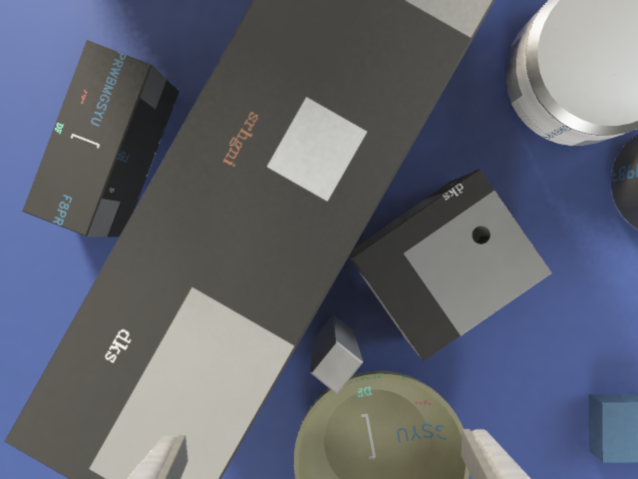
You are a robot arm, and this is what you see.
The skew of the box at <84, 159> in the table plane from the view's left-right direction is 69 degrees.
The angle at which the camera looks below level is 89 degrees.
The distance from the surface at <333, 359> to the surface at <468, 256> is 3.3 inches.
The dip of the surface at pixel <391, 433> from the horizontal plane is 0 degrees.
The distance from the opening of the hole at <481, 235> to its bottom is 0.5 inches.
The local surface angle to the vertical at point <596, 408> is 0 degrees.
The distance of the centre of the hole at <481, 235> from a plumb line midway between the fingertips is 3.7 inches.
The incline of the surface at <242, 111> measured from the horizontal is 0 degrees.
